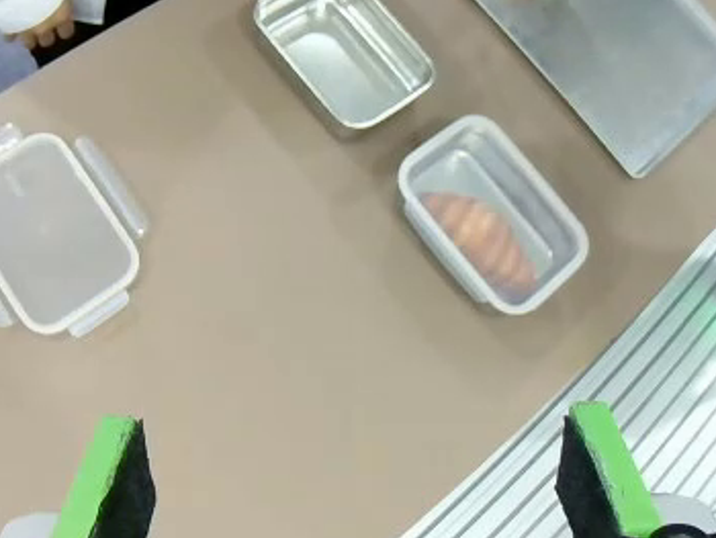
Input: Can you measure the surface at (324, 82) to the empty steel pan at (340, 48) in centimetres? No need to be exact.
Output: 5
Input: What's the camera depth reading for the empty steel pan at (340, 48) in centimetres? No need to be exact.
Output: 79
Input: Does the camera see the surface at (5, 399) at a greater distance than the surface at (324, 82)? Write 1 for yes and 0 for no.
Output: 0
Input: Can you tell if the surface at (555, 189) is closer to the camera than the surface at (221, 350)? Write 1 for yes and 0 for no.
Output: 0
